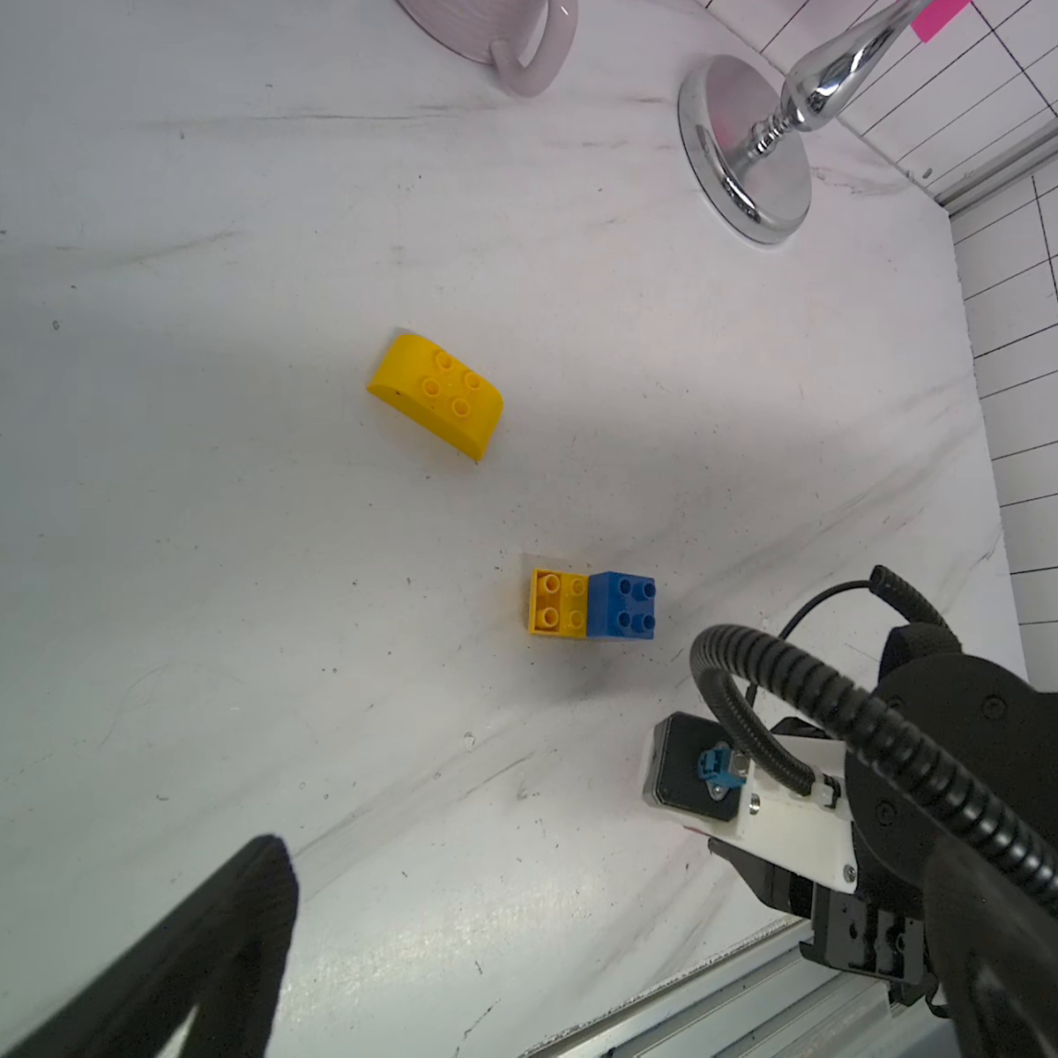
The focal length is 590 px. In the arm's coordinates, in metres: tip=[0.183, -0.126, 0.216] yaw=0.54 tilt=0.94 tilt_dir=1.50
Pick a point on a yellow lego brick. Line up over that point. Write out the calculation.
Yellow lego brick: pixel (423, 380)
Where the gripper would land: (314, 762)
Error right in the image ≈ 0.025 m
Error up in the image ≈ 0.164 m
Image right, in the arm's axes = (cos(yaw), sin(yaw)) = (cos(0.54), sin(0.54)) = (0.858, 0.514)
Image up, in the arm's axes = (-sin(yaw), cos(yaw)) = (-0.514, 0.858)
Move = error right · image right + error up · image up = 0.025 · (0.858, 0.514) + 0.164 · (-0.514, 0.858) = (-0.063, 0.154) m
New position = tip + move = (0.183, -0.126) + (-0.063, 0.154) = (0.120, 0.028) m
Distance to move = √((-0.063)² + 0.154²) = 0.166 m
Lined up before the move (within 0.02 m)? 0.166 ≥ 0.02, so no
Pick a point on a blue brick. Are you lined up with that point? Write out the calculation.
Blue brick: pixel (617, 592)
Where the gripper would land: (314, 762)
Error right in the image ≈ 0.126 m
Error up in the image ≈ 0.074 m
Image right, in the arm's axes = (cos(yaw), sin(yaw)) = (cos(0.54), sin(0.54)) = (0.858, 0.514)
Image up, in the arm's axes = (-sin(yaw), cos(yaw)) = (-0.514, 0.858)
Move = error right · image right + error up · image up = 0.126 · (0.858, 0.514) + 0.074 · (-0.514, 0.858) = (0.070, 0.128) m
New position = tip + move = (0.183, -0.126) + (0.070, 0.128) = (0.253, 0.002) m
Distance to move = √(0.070² + 0.128²) = 0.146 m
Lined up (within 0.02 m)? 0.146 ≥ 0.02, so no
